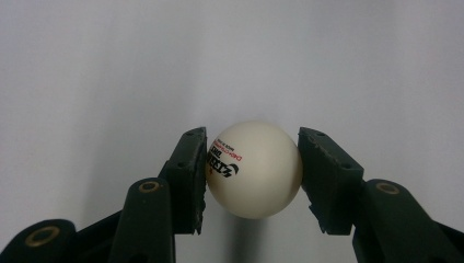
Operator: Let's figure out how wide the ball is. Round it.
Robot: 3 cm
